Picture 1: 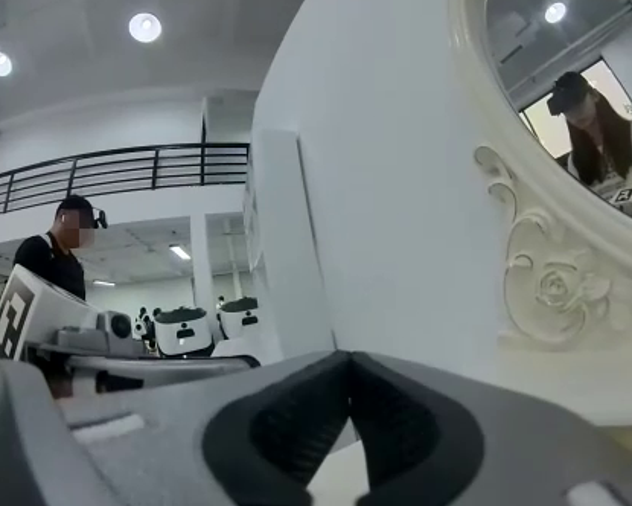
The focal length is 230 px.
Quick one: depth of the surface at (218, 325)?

Around 104.0 inches.

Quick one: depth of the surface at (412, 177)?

Around 19.1 inches.

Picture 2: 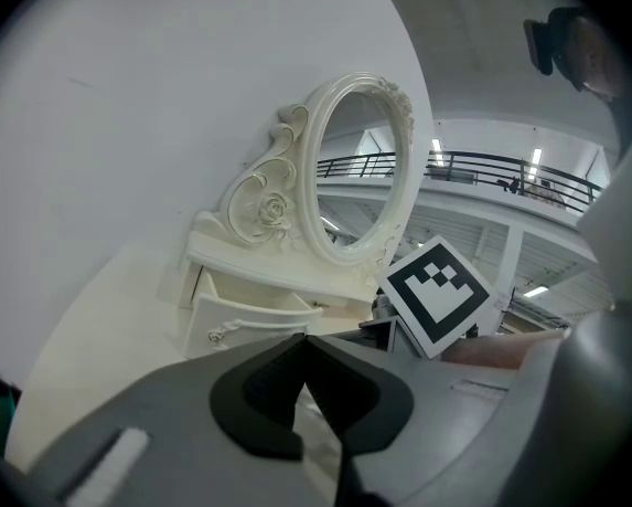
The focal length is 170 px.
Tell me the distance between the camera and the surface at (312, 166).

Around 13.6 inches.

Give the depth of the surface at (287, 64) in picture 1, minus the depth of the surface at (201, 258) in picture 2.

48.7 inches.

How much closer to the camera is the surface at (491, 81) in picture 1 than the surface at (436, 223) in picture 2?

124.7 inches.

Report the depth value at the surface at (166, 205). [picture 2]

Around 8.9 inches.

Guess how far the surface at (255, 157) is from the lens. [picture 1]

Around 44.2 inches.

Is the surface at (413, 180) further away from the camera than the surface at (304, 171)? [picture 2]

Yes.

